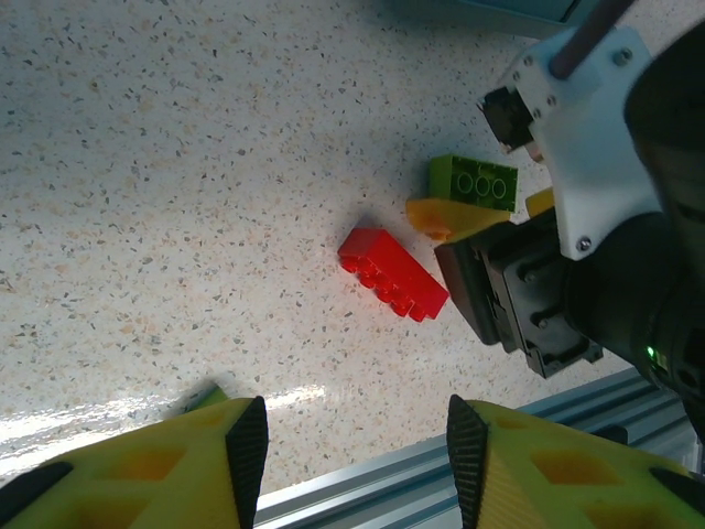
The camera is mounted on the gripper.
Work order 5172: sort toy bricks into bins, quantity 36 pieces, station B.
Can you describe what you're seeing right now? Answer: I see a speckled pale surface with red and green toy bricks on it, a robot arm with a gripper at the right, and yellow and black gripper fingers along the bottom edge.
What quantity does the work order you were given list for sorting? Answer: The work order lists 36 pieces.
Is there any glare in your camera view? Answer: Yes, there is a bright reflection on the surface toward the lower left.
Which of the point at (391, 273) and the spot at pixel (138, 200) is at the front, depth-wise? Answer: the spot at pixel (138, 200)
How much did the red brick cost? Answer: Can't tell from the photo.
